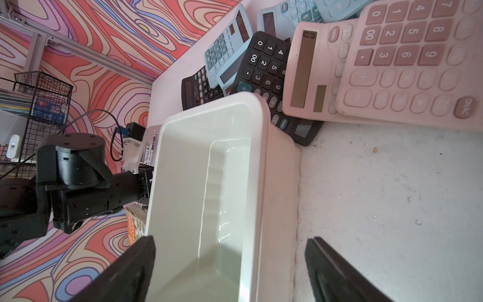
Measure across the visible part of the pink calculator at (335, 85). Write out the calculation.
Real size ≈ 12.2 cm
Opposite edges: (335, 121), (337, 22)
Size in the image = √((337 - 335)² + (121 - 22)²) = 99 px
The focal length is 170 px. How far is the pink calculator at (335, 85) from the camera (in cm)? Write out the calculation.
Depth = focal length · real size / size in the image = 170 · 12.2 / 99 = 20.9 cm
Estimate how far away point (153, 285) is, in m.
0.281
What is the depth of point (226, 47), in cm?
40.4
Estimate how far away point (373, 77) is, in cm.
18.1
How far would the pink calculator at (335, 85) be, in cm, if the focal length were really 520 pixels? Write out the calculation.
Depth = focal length · real size / size in the image = 520 · 12.2 / 99 = 64.1 cm
